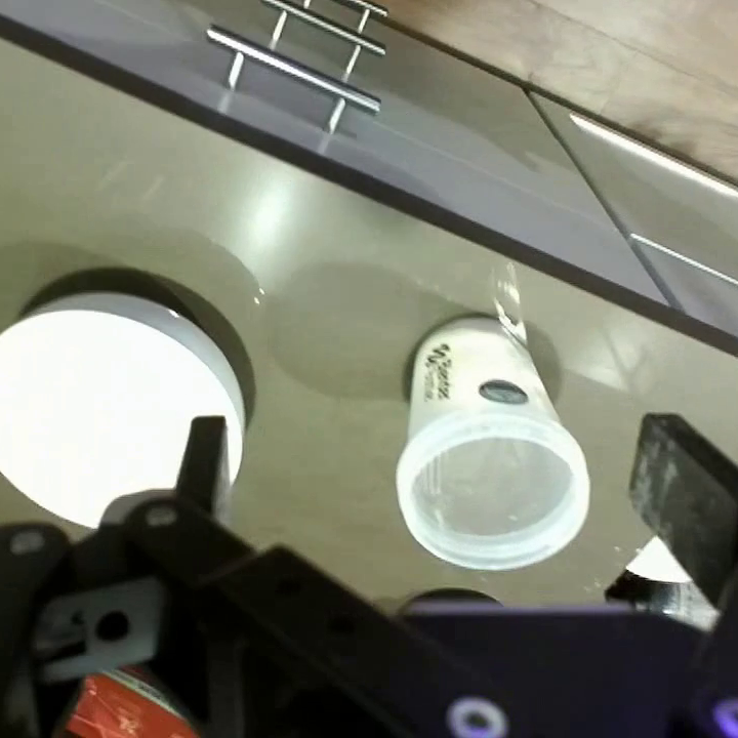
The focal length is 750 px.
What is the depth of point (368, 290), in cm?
45.9
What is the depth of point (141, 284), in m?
0.473
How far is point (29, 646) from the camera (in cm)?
8.9
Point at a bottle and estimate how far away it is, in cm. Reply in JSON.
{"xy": [486, 395], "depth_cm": 37.6}
